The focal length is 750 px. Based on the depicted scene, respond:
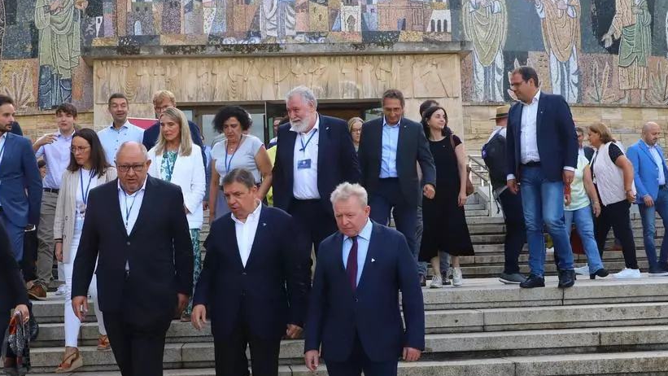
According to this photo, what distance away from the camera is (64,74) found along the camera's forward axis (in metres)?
17.0

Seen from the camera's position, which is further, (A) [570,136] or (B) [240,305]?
(A) [570,136]

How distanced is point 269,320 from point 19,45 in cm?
1532

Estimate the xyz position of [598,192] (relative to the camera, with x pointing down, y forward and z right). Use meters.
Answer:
(0.05, 7.76, 2.68)

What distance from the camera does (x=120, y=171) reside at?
13.6 ft

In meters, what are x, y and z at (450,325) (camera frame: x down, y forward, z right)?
(1.02, 5.56, 0.86)

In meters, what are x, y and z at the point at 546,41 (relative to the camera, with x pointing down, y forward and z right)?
(-3.56, 18.60, 5.15)

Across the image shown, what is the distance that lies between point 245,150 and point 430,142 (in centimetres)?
205

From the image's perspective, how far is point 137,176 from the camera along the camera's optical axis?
4.15 meters

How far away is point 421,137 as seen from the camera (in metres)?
6.18

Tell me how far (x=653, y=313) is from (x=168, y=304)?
3.68 m

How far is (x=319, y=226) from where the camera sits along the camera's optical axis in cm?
528

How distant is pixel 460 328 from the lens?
5575 mm

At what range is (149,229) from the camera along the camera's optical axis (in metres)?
4.14

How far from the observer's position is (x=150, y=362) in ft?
13.4

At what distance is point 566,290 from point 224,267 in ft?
10.2

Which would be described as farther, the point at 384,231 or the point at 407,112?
the point at 407,112

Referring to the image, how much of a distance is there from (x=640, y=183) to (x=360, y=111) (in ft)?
30.9

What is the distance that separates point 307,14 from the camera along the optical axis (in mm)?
17643

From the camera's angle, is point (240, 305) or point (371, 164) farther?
point (371, 164)

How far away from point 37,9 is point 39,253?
40.2 feet

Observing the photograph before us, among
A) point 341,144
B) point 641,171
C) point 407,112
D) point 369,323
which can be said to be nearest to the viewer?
point 369,323

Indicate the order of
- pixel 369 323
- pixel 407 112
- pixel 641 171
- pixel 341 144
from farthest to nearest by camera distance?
pixel 407 112 > pixel 641 171 > pixel 341 144 > pixel 369 323
